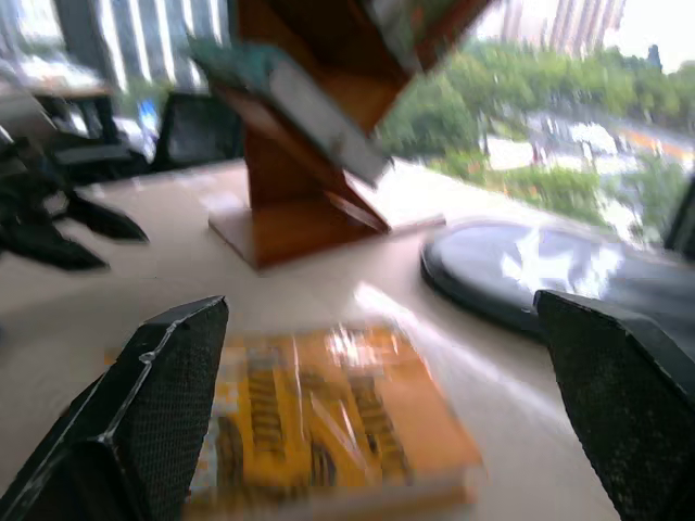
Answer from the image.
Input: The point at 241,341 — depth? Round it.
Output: Seen from the camera, the point at 241,341 lies at a depth of 30 cm.
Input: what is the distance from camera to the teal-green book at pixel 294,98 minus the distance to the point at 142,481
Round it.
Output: The range offset of the teal-green book at pixel 294,98 beyond the point at 142,481 is 24 cm.
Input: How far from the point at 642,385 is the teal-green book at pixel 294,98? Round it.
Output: distance from the teal-green book at pixel 294,98 to the point at 642,385 is roughly 28 cm
